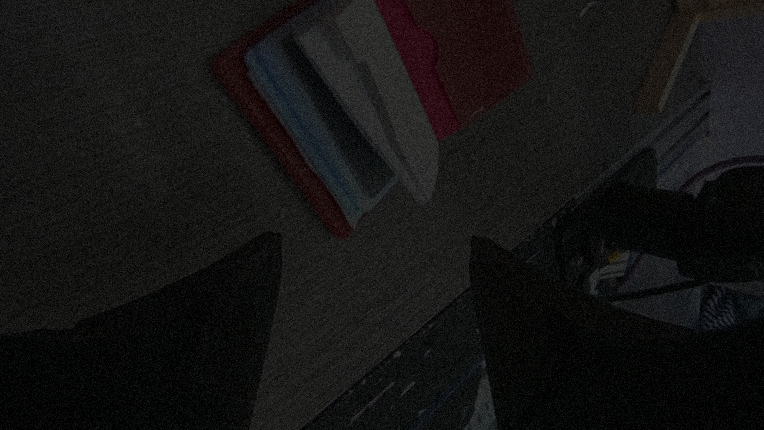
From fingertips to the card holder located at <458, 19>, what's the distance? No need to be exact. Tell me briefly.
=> Estimated at 15 centimeters.
